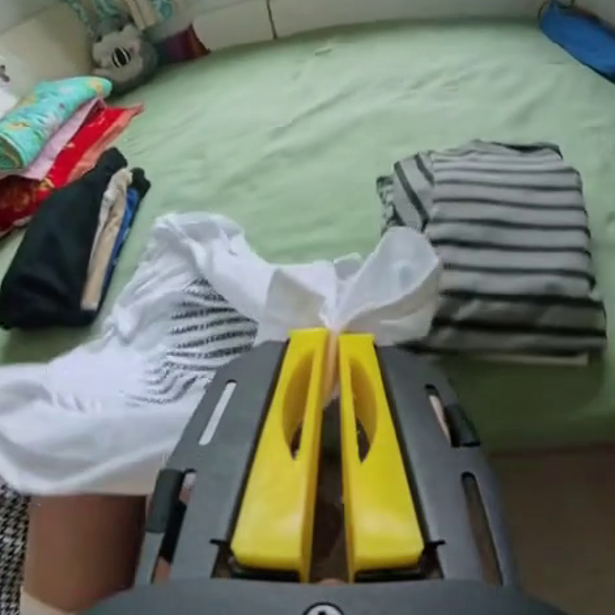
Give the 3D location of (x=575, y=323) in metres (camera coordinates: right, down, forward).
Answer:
(0.302, 0.012, 0.346)

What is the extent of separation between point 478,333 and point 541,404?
0.410 ft

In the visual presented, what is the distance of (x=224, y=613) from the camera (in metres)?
0.042

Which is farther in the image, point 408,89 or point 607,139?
point 408,89

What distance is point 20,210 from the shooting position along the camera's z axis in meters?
0.981

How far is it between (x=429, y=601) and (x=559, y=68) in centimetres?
126.6

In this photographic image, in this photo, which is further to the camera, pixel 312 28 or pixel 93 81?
pixel 312 28

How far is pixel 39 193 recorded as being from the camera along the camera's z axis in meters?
0.969

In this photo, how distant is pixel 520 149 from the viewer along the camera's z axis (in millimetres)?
509

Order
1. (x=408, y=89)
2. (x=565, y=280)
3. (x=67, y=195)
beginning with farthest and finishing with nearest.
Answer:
(x=408, y=89), (x=67, y=195), (x=565, y=280)

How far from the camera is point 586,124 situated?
1.966 ft

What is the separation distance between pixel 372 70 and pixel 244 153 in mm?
512

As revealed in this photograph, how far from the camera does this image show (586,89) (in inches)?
27.18

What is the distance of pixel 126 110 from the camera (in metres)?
1.270

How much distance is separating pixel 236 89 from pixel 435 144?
79.7 cm

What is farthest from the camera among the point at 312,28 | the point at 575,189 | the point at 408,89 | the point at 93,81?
the point at 312,28

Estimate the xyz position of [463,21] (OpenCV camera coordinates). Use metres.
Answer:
(0.599, -1.183, 1.160)

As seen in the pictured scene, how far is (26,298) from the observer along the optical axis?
624 mm

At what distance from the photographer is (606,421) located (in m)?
0.343

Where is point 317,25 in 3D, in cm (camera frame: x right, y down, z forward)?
(1.8, -127.8, 140.1)

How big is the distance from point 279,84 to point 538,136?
0.791 metres

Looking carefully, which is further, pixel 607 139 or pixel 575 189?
pixel 607 139

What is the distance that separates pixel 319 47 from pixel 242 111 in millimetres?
549
